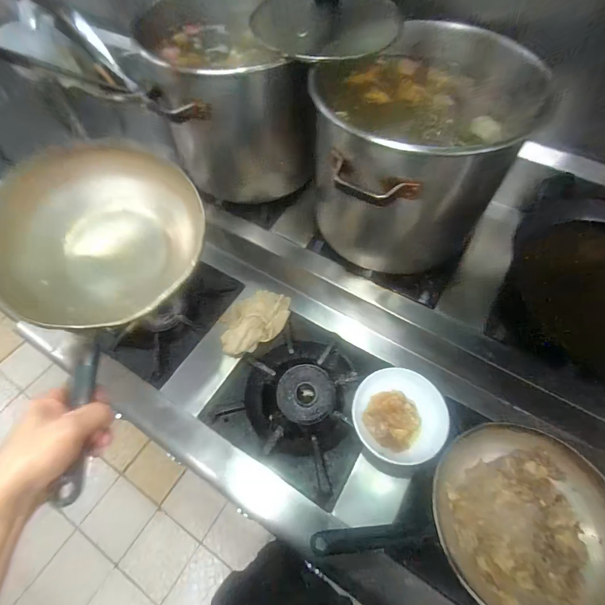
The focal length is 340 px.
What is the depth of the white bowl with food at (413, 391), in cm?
63.5
